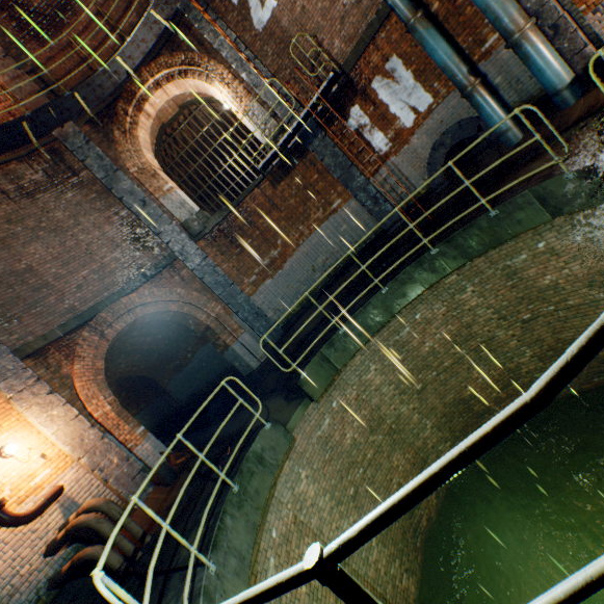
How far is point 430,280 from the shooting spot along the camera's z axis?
7.69 m

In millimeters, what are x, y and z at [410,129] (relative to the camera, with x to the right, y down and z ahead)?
(3093, -4921, 9317)

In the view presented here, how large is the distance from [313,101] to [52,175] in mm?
8018

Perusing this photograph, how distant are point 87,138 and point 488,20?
1112cm

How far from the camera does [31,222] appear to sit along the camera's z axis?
943 centimetres

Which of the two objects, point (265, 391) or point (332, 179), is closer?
point (265, 391)

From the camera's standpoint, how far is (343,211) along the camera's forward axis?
11.0 meters

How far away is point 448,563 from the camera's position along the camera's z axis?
814cm

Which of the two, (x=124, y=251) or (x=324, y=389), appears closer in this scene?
(x=324, y=389)

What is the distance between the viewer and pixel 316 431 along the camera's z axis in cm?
777

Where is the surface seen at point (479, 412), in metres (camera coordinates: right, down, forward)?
(4.74, 2.93, 8.77)

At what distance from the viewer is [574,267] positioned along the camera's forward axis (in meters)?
6.26

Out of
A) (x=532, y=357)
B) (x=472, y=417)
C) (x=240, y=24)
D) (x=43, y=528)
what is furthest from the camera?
(x=240, y=24)

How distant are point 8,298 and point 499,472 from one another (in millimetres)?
13409

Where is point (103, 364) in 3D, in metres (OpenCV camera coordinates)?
(-5.18, 1.63, 8.87)

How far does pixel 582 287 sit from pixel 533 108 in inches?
151

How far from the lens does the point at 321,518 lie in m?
6.81

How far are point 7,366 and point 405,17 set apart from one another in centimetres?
1179

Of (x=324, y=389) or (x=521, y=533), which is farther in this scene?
(x=521, y=533)

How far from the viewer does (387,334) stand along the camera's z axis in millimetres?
8582

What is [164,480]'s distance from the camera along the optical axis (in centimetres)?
775

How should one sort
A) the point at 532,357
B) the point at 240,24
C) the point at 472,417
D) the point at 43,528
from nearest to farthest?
the point at 43,528, the point at 532,357, the point at 472,417, the point at 240,24

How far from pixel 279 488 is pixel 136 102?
39.4ft
